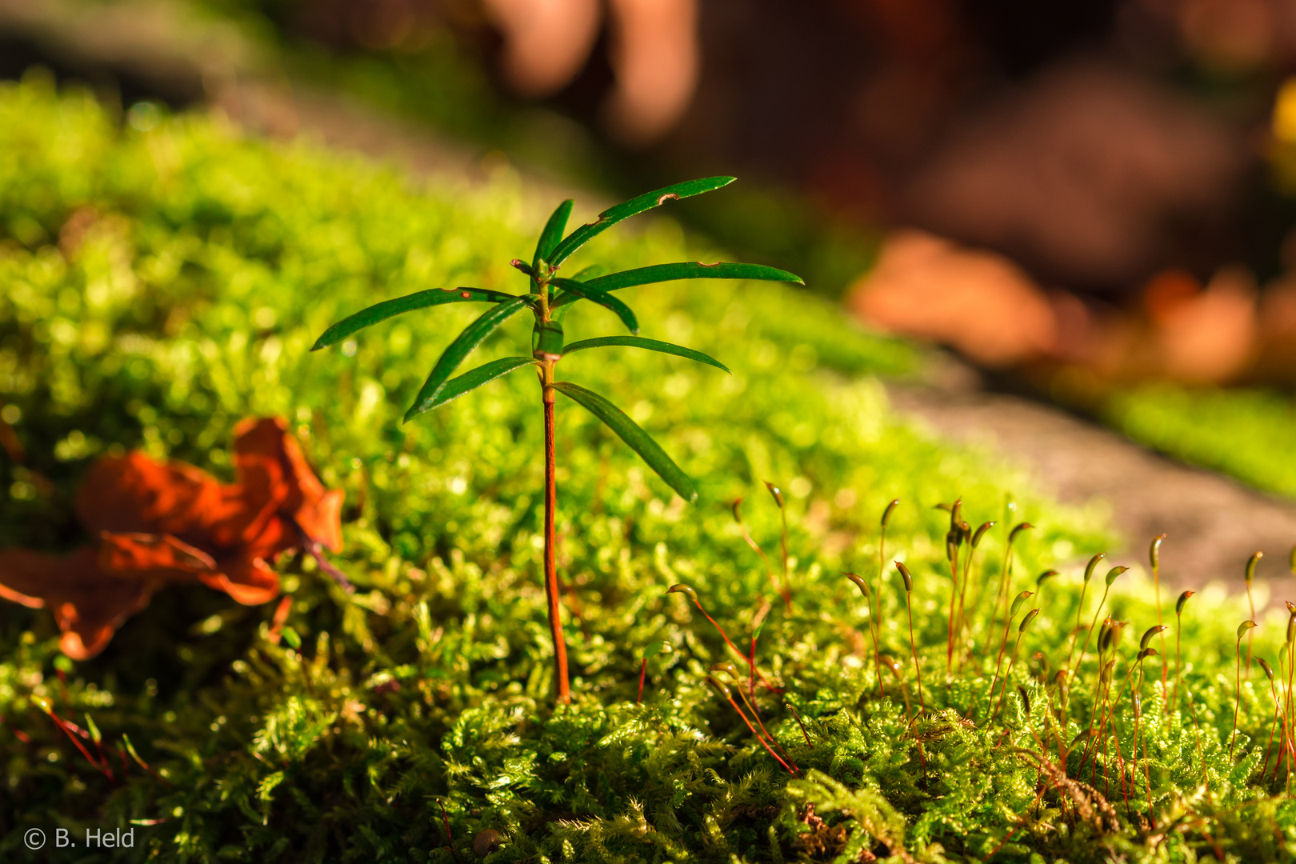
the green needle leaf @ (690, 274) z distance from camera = 11 cm
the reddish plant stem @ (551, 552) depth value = 11 cm
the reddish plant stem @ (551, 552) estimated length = 4 cm
